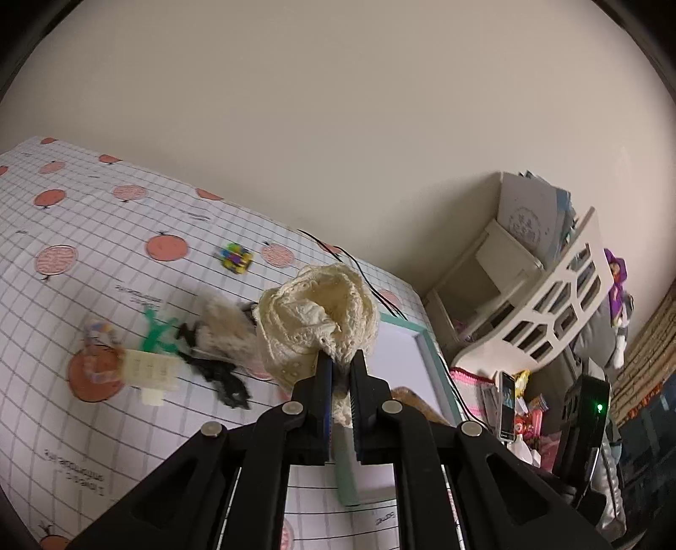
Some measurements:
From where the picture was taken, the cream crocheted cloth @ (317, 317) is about 13 cm away.
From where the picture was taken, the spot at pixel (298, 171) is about 51 cm away.
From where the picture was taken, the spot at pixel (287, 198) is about 55 cm away.
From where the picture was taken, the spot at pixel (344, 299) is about 13 cm away.
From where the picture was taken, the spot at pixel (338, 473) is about 23 cm away.
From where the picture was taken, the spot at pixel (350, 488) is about 20 cm away.
